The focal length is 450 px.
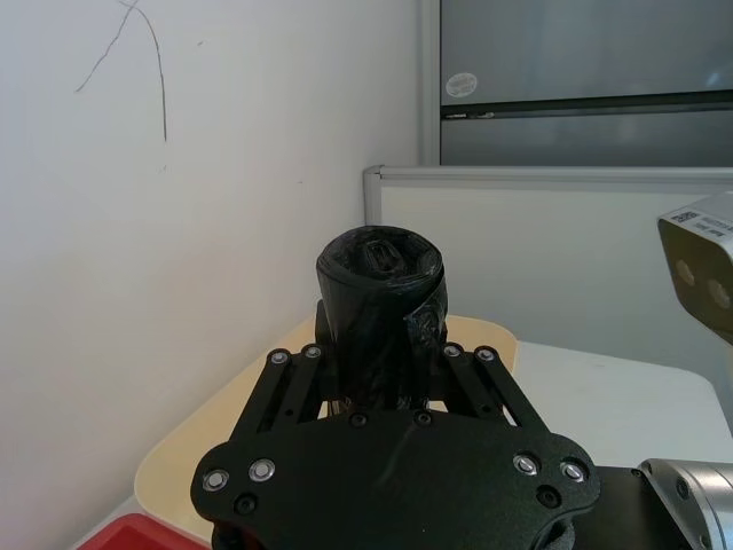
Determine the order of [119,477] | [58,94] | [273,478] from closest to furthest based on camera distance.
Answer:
[273,478]
[58,94]
[119,477]

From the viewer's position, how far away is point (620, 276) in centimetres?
69.0

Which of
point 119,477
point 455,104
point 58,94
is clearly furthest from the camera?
point 455,104

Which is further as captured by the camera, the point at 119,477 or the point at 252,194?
the point at 252,194

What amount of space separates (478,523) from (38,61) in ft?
1.232

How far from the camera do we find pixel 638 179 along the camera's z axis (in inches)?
24.80

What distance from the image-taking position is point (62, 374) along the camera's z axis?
0.356m

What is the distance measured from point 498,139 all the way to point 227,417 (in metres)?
0.846

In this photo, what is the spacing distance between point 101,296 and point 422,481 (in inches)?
14.25

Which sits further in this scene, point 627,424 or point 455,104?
point 455,104

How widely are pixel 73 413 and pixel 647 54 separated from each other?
1.067 metres

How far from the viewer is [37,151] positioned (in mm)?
310

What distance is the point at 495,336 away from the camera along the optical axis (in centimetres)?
59.8

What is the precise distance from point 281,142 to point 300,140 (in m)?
0.042

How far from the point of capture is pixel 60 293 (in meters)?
0.345

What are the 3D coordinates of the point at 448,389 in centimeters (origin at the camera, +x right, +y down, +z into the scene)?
(2.7, 4.1, 15.3)

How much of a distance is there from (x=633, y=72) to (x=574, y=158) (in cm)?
19.0

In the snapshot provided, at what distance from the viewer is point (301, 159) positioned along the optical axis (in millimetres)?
606

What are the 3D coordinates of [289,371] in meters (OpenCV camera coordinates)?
(-0.027, 0.035, 0.153)

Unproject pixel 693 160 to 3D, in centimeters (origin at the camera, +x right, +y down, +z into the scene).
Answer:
(65.2, -21.5, 89.5)

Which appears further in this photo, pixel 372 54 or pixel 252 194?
pixel 372 54

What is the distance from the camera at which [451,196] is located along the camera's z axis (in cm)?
74.6

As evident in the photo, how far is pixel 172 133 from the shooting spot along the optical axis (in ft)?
1.350
